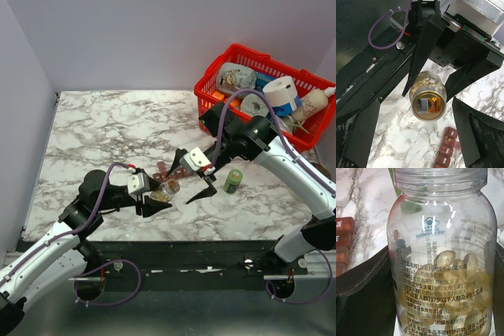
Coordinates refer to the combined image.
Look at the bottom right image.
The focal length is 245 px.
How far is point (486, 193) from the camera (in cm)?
47.3
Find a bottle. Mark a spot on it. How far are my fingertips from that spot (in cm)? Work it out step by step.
Where the fingertips would meet: pixel (446, 247), depth ≈ 14.9 cm
Bottle: pixel (441, 251), depth ≈ 9.3 cm
Forward = object depth - fingertip depth = 9.3 - 14.9 = -5.6 cm
Right of the fingertips ≈ 0.1 cm
Down from the fingertips ≈ -0.5 cm
Straight-line distance = √(forward² + right² + down²) = √((-5.6)² + 0.1² + (-0.5)²) = 5.6 cm
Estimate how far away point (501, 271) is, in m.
0.104
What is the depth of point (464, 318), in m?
0.105
